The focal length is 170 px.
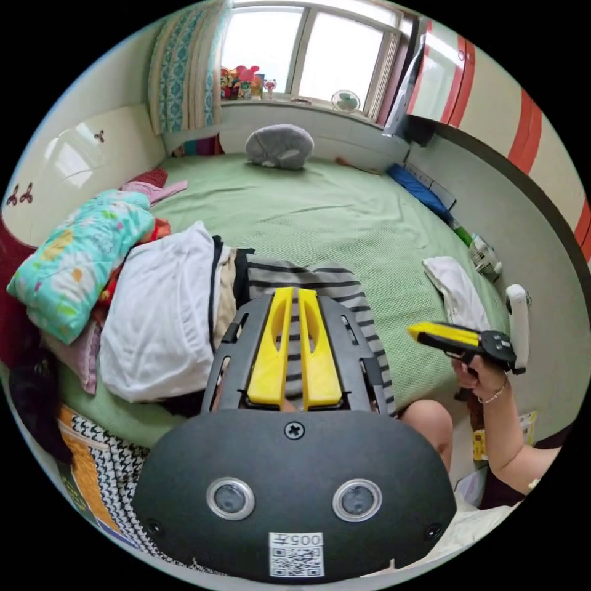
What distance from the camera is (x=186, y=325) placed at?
227 millimetres

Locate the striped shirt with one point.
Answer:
(320,289)

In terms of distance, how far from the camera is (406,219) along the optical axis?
2.457 feet

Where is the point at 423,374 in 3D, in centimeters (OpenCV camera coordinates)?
(32.2, 19.1, 34.5)

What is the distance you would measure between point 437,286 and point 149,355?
77.7cm

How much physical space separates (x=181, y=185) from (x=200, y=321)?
0.843 m

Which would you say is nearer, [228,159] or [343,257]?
[343,257]

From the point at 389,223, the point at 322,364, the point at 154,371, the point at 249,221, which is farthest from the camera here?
the point at 389,223

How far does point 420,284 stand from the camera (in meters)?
0.491

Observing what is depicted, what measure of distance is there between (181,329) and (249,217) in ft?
1.489

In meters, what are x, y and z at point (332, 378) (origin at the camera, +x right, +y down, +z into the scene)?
(0.015, 0.034, 0.069)

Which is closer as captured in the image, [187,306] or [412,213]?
[187,306]

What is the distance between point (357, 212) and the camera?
69.4cm

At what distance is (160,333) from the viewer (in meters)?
0.222

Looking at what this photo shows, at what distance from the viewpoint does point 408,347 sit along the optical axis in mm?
374

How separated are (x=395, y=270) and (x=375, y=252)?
9.1cm

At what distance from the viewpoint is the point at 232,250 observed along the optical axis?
1.264 ft

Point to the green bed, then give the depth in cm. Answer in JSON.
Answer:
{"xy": [320, 209], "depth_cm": 64.0}

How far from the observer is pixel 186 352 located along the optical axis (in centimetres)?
21.1
